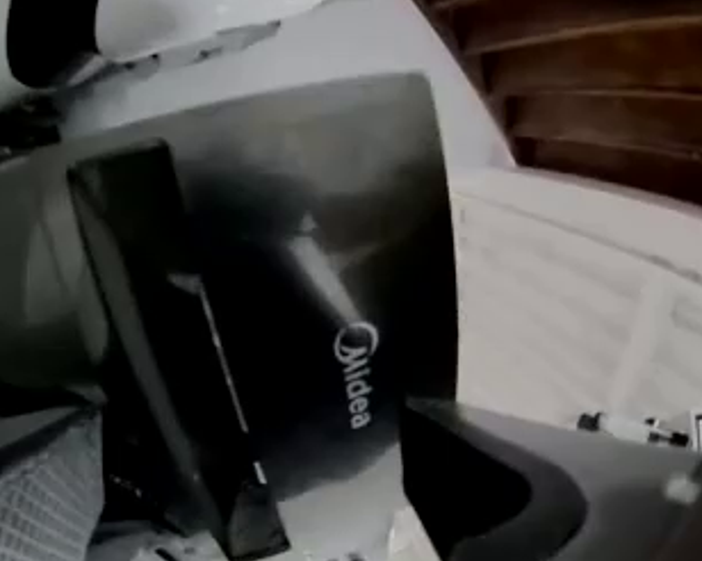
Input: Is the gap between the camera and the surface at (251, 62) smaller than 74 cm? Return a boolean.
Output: false
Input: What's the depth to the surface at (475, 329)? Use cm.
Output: 311.2 cm
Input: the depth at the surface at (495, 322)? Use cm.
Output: 282.5 cm
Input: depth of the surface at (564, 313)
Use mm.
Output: 2163 mm
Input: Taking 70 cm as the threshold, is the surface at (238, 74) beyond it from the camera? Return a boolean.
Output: true
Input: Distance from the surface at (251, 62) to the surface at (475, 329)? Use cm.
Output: 274.2 cm
